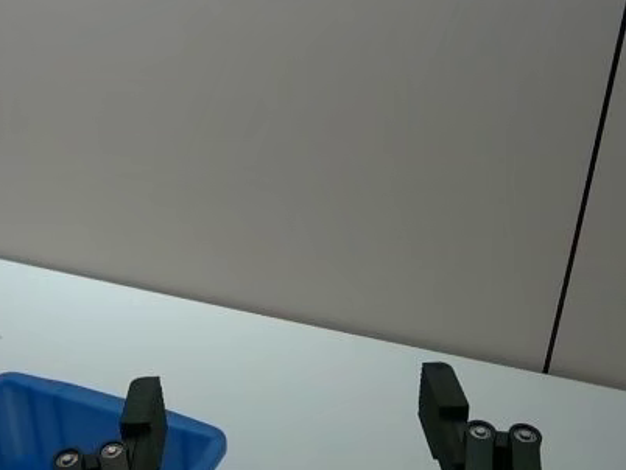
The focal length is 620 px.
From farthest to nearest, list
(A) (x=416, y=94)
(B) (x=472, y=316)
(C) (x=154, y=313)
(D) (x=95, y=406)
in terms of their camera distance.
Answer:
1. (C) (x=154, y=313)
2. (B) (x=472, y=316)
3. (A) (x=416, y=94)
4. (D) (x=95, y=406)

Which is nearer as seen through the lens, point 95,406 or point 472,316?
point 95,406

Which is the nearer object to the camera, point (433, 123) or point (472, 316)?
point (433, 123)

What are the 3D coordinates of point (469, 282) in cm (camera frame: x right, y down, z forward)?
(14.2, 4.3, 56.9)

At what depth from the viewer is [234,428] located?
0.49 m

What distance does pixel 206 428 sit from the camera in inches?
14.95

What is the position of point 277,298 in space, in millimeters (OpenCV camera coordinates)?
(-37, 66, 642)

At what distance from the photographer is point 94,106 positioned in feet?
2.04

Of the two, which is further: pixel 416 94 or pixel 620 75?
pixel 416 94

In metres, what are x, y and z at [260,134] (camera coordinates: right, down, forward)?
(-0.050, -0.095, 0.580)

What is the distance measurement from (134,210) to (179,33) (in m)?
0.20

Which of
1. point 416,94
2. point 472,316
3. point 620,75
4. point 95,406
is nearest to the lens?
point 95,406

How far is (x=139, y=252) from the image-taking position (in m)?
0.68

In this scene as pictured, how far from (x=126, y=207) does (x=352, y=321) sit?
27.1 centimetres

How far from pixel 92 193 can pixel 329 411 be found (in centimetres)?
35.5

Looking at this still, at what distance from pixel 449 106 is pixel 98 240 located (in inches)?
16.19

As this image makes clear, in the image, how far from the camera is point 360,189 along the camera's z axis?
0.57 m

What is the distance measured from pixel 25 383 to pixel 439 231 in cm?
36.1

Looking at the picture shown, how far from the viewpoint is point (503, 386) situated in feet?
1.81

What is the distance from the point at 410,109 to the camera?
52.9cm

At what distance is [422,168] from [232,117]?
0.18 meters

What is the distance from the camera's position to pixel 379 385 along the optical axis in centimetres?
54.6

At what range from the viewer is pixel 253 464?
454 millimetres
